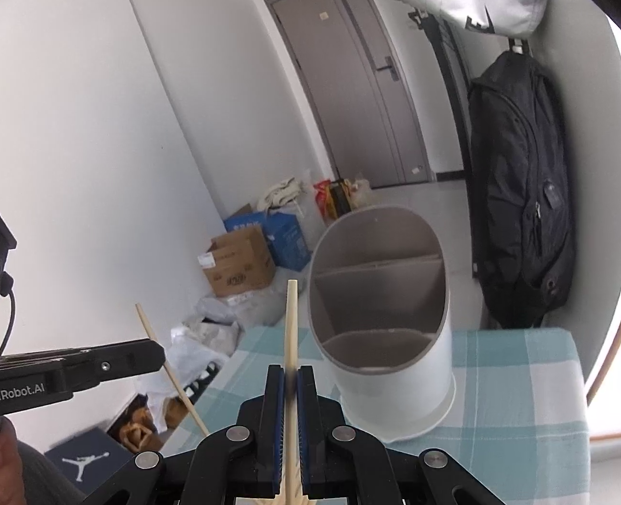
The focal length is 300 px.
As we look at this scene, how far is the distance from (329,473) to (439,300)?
0.18m

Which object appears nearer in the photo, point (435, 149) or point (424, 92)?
point (424, 92)

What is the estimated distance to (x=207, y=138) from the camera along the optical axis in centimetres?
140.2

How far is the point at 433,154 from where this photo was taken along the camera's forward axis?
2.20 meters

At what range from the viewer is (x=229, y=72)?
1581 mm

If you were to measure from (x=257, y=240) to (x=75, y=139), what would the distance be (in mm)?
858

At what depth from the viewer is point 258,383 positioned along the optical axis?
1.092 feet

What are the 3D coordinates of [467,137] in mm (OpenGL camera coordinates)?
(492, 380, -792)

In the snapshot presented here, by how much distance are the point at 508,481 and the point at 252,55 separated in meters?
2.41

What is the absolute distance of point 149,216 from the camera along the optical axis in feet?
3.46

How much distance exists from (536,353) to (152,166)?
1314 millimetres

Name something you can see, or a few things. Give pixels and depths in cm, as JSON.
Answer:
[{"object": "black backpack", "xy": [518, 195], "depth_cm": 32.7}]

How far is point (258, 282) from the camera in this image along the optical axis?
1210 millimetres

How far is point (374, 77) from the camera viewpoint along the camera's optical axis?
6.730 ft

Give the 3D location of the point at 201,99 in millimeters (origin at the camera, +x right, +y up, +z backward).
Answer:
(-561, 848, -1365)

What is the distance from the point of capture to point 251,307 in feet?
3.62

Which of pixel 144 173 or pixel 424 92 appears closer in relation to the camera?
pixel 144 173

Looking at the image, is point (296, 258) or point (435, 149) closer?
point (296, 258)
